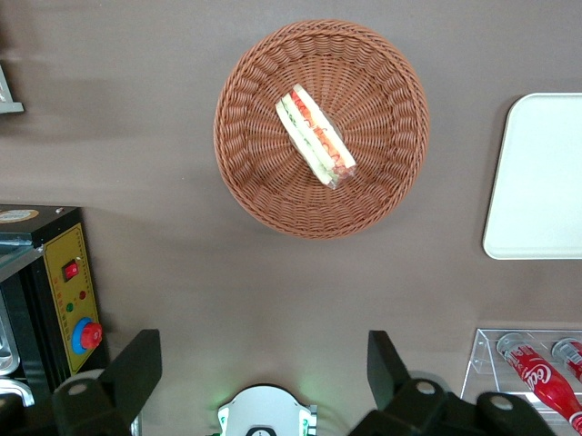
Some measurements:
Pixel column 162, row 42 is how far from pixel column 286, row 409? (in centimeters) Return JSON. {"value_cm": 65.1}
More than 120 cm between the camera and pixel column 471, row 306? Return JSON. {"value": false}
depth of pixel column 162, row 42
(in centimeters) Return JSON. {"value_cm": 48.7}
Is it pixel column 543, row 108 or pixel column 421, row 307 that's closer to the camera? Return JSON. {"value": "pixel column 543, row 108"}
